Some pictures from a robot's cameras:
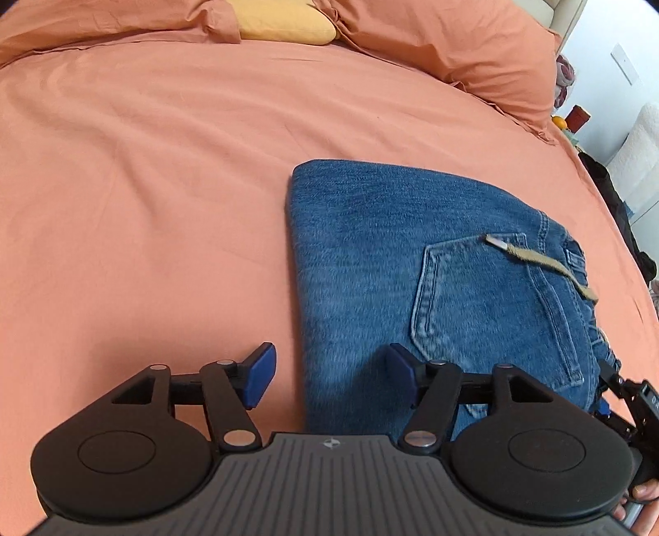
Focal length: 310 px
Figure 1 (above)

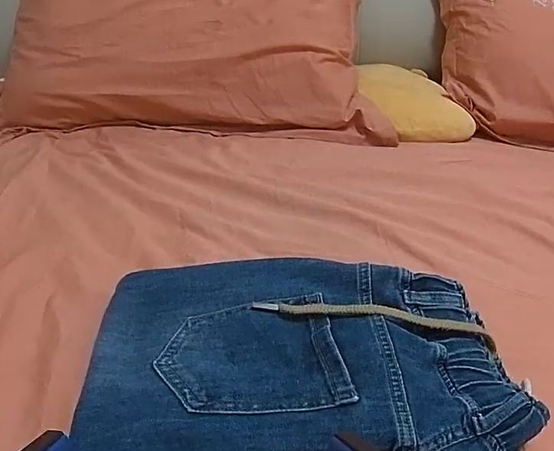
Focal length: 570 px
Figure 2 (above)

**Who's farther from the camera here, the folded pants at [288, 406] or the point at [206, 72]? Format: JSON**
{"answer": "point at [206, 72]"}

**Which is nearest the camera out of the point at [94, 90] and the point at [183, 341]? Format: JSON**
{"answer": "point at [183, 341]"}

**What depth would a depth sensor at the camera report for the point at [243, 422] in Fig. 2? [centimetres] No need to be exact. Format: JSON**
{"answer_cm": 36}

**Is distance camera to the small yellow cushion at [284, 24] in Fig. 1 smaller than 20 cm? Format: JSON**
{"answer": false}

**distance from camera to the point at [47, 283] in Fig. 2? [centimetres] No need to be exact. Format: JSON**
{"answer_cm": 54}

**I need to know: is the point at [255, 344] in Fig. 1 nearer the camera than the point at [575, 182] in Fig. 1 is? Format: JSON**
{"answer": true}

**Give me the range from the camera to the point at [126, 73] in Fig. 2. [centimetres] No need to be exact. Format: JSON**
{"answer_cm": 91}

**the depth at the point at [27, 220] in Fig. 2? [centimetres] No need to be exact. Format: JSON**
{"answer_cm": 66}

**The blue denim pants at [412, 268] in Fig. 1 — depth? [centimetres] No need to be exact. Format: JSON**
{"answer_cm": 18}

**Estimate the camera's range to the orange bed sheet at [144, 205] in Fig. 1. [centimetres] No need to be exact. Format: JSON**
{"answer_cm": 18}

